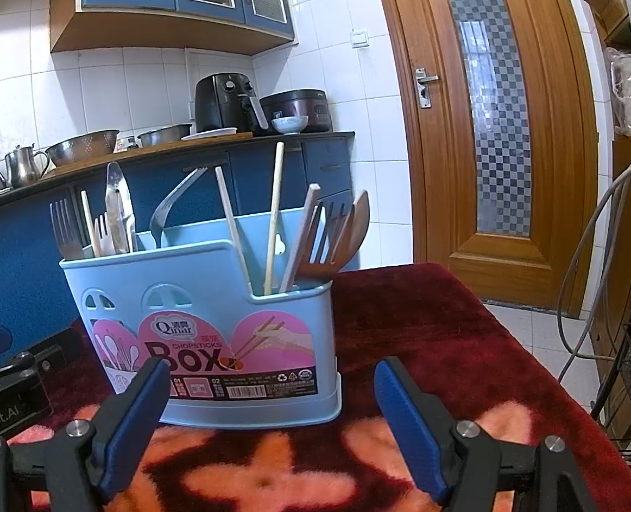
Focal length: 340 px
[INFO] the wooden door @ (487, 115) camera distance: 1.18 m
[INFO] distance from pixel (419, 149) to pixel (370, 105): 0.31 m
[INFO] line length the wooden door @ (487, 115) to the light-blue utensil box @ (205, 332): 1.43 m
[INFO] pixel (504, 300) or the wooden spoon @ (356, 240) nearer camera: The wooden spoon @ (356, 240)
